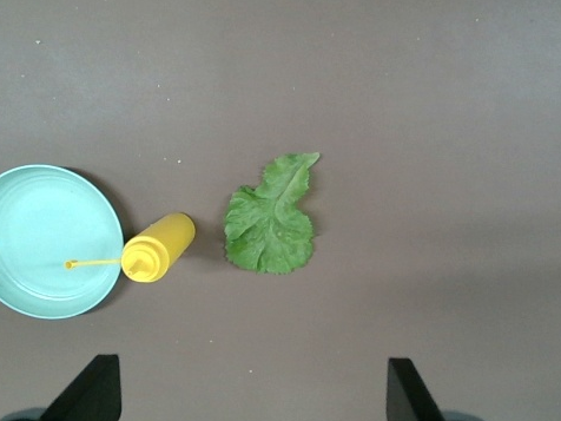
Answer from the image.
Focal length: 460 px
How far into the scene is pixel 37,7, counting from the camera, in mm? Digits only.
549
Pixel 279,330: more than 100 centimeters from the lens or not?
no
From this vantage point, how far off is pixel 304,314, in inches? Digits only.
23.8
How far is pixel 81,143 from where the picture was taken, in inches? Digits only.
22.7
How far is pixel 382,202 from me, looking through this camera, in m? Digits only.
0.577
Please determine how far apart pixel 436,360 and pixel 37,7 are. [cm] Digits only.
67.7
